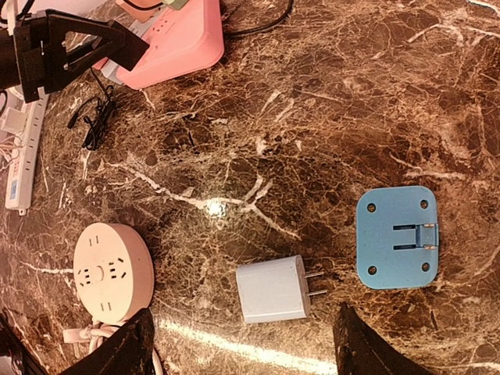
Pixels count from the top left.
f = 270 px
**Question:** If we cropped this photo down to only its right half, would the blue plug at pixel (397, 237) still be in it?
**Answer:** Yes.

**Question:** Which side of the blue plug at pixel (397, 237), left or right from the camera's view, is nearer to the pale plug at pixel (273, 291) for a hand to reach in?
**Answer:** Left.

